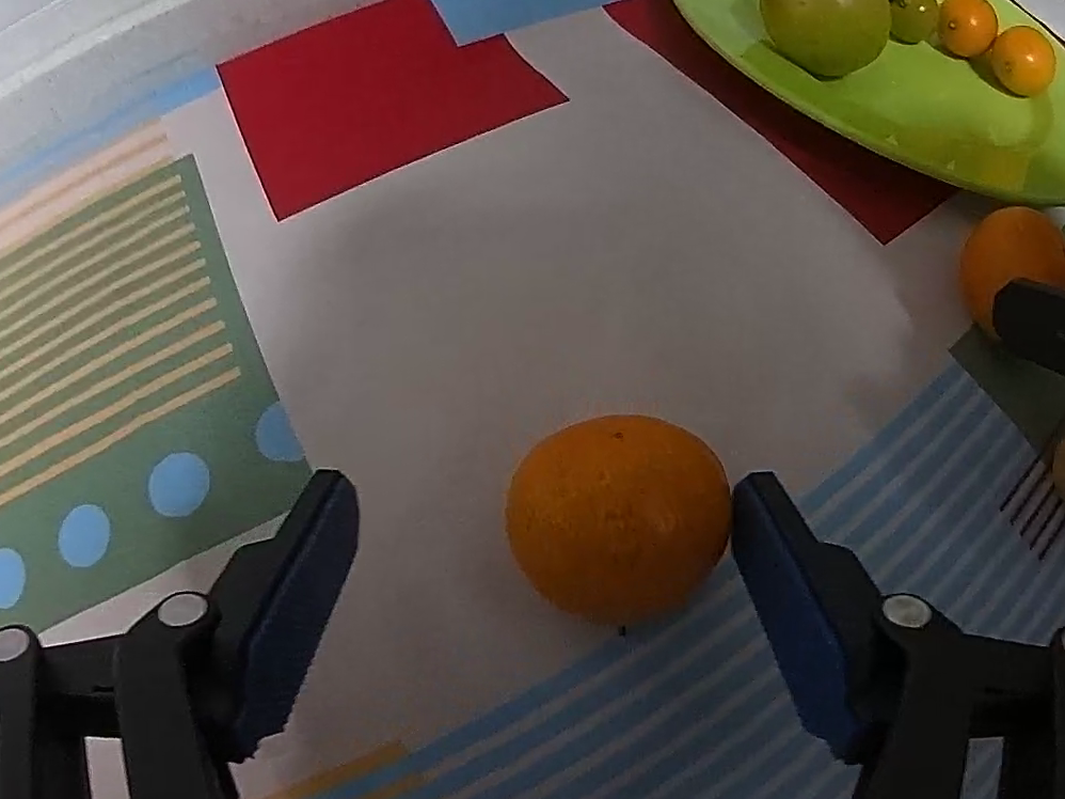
does moving the orange at x=618, y=503 to the yellow-green fruit at x=820, y=2 mean bringing it closer to the camera or farther from the camera?
A. farther B. closer
=> A
Compared with the orange at x=618, y=503, is the plate at x=926, y=108 on the right or the left in the picture?
A. right B. left
=> A
Which way, left or right, should the yellow-green fruit at x=820, y=2 be dragged across the image to reach the orange at x=618, y=503?
A. left B. right
=> A
